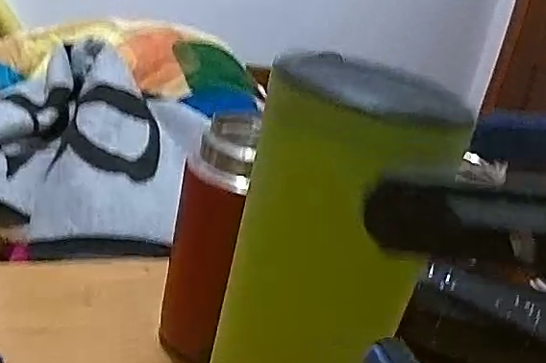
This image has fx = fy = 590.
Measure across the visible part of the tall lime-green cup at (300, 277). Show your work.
Physical span ≈ 5.8 cm
Edge pixels: (233, 262), (406, 302)
Span in the image = √((406 - 233)² + (302 - 262)²) = 178 px
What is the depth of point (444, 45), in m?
2.29
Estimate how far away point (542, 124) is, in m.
0.19
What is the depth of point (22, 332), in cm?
31.2
